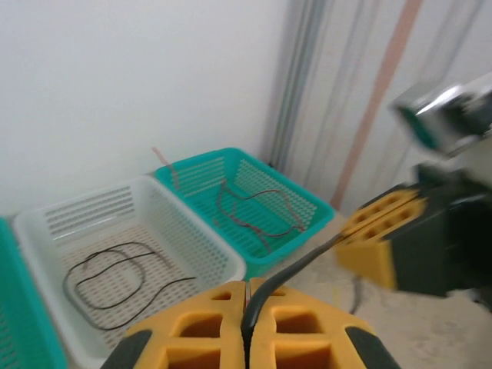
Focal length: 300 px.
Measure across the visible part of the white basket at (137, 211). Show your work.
True size ≈ 26.8 cm
Edge pixels: (45, 299), (189, 209)
Size in the image = sqrt((189 - 45)^2 + (299 - 209)^2) = 170 px
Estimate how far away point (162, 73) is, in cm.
66.8
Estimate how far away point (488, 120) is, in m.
0.156
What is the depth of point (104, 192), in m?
0.610
